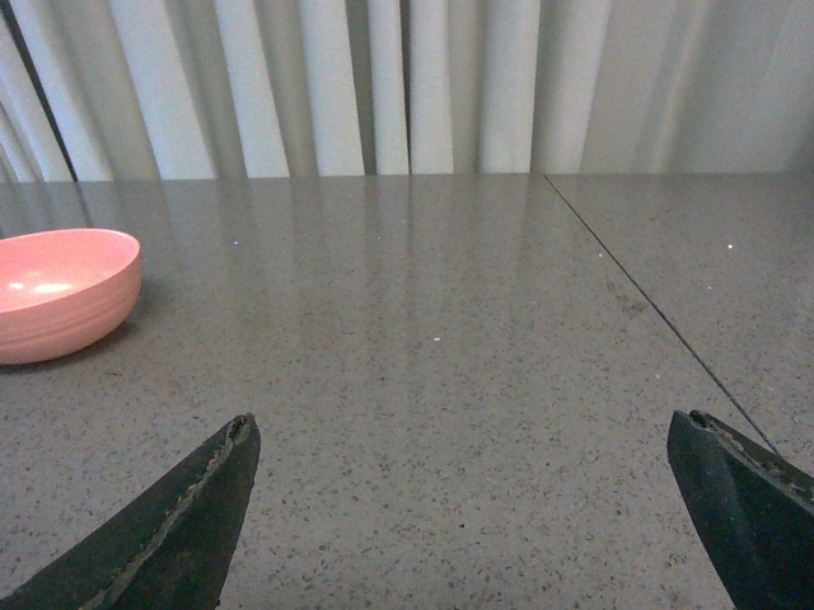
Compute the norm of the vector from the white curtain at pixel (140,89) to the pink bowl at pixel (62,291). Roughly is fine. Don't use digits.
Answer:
forty centimetres
